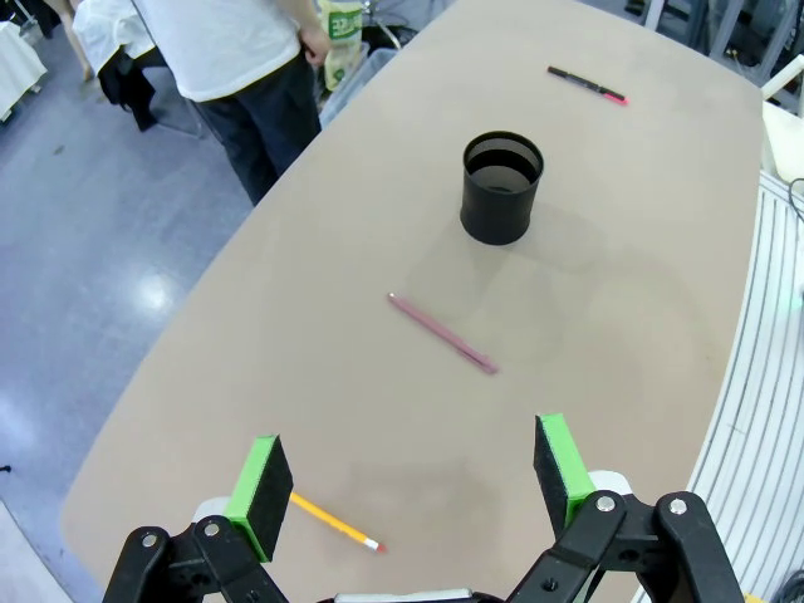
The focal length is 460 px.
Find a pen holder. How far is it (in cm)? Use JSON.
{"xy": [504, 163], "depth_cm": 48.2}
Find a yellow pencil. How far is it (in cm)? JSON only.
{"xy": [317, 511], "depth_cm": 40.9}
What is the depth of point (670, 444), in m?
0.406
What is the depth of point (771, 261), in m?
0.607
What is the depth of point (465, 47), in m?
0.656
